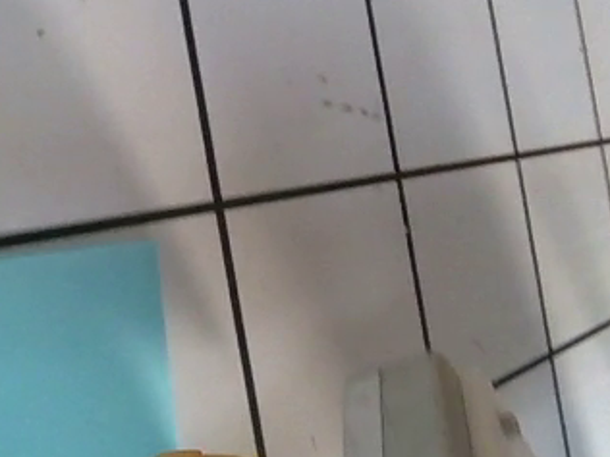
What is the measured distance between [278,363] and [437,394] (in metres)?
0.107

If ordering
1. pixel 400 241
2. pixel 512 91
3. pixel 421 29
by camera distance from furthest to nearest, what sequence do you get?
1. pixel 512 91
2. pixel 421 29
3. pixel 400 241

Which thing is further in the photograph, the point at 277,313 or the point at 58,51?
the point at 277,313

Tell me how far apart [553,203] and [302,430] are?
21.5cm

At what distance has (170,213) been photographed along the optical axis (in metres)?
0.235

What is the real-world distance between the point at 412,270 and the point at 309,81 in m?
0.091

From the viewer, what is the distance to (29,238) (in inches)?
7.80

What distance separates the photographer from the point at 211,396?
9.43 inches

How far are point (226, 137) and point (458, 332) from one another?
14.8 cm

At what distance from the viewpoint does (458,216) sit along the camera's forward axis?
35.3 centimetres

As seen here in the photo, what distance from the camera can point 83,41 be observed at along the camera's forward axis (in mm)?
216

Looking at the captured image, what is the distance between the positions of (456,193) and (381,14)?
87mm

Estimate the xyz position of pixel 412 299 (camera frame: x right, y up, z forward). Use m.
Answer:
(0.043, -0.029, 0.321)

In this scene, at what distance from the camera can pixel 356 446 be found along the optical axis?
16.3 centimetres

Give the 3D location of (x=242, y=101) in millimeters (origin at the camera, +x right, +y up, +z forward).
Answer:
(-22, 44, 262)

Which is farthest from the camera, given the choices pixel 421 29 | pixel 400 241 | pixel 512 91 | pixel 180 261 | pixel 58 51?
pixel 512 91

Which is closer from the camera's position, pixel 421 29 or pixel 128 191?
pixel 128 191

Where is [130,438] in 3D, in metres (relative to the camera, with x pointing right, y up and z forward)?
(-0.050, -0.061, 0.216)

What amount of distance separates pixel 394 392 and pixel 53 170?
10.9 centimetres

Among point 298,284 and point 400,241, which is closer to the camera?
point 298,284

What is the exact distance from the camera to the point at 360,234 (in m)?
0.301

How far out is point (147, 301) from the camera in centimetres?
22.5

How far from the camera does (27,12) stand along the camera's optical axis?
0.668ft
